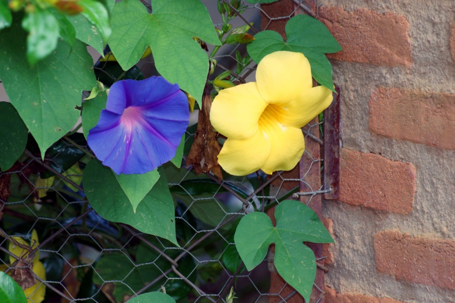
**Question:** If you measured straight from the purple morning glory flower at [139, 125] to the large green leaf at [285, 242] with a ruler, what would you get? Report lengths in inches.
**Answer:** 7.0 inches

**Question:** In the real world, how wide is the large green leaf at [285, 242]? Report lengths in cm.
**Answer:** 7.7 centimetres

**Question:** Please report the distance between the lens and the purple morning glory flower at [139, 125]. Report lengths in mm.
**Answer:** 540 millimetres

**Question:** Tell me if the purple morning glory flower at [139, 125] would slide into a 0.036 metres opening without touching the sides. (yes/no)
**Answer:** no

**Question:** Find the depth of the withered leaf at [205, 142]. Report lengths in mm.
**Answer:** 607 millimetres

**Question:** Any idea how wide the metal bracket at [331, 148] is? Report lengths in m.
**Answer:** 0.014 metres

